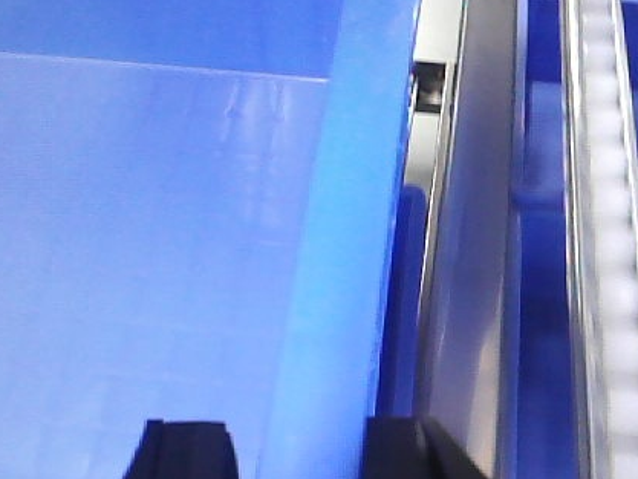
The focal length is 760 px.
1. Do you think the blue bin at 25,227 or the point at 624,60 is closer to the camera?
The blue bin at 25,227
